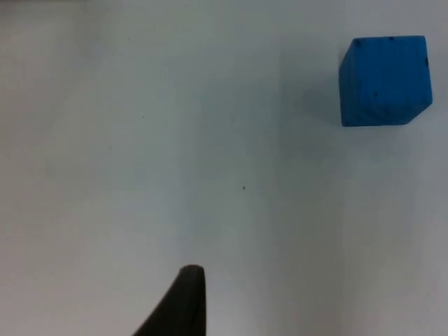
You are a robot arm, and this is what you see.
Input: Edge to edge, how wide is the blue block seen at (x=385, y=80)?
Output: 2.7 inches
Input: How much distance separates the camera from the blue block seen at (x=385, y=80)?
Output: 11.4 inches
